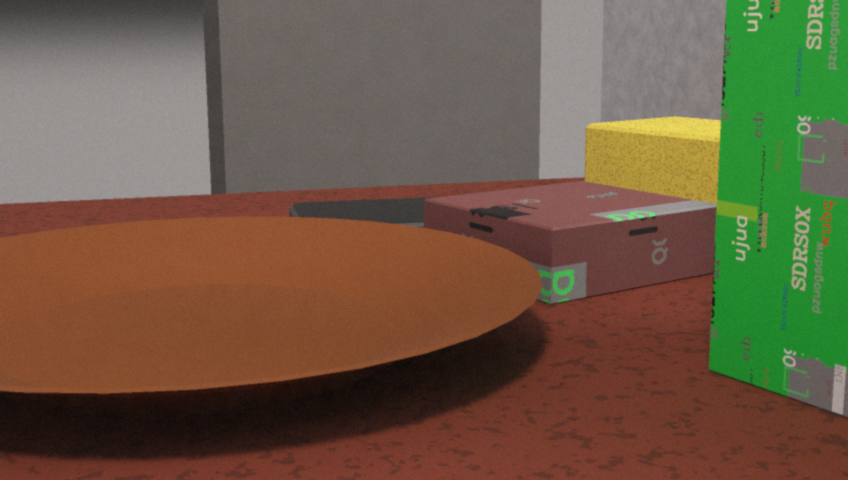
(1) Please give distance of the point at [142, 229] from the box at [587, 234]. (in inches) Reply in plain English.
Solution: Around 6.6 inches.
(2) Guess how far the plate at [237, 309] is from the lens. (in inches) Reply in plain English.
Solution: Its depth is about 13.9 inches.
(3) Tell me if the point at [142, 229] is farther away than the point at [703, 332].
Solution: Yes.
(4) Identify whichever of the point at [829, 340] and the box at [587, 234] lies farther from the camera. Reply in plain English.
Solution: The box at [587, 234] is farther.
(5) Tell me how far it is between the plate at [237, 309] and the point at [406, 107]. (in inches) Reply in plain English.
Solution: 45.0 inches or so.
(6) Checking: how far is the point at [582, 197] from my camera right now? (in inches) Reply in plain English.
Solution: I'd estimate 16.9 inches.
